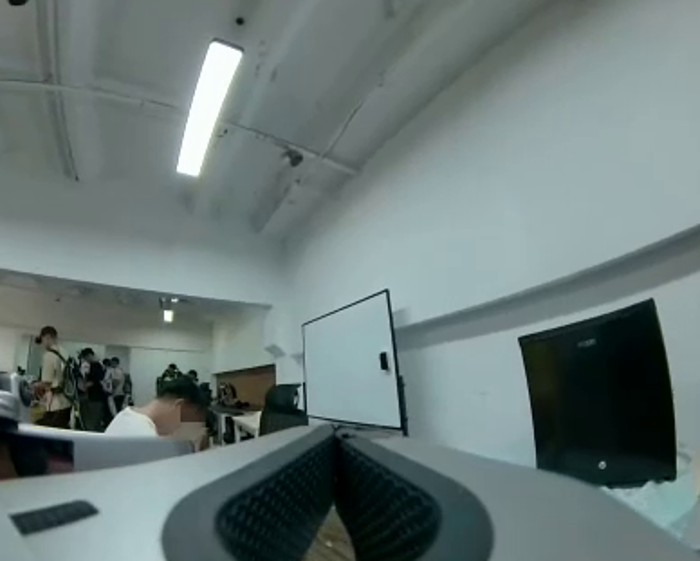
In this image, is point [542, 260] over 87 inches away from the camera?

no

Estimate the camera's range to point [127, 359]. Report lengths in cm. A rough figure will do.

423

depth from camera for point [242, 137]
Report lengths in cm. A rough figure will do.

204

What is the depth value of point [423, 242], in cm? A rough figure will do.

176

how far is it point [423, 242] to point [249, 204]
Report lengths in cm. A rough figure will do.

228

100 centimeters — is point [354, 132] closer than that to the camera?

no

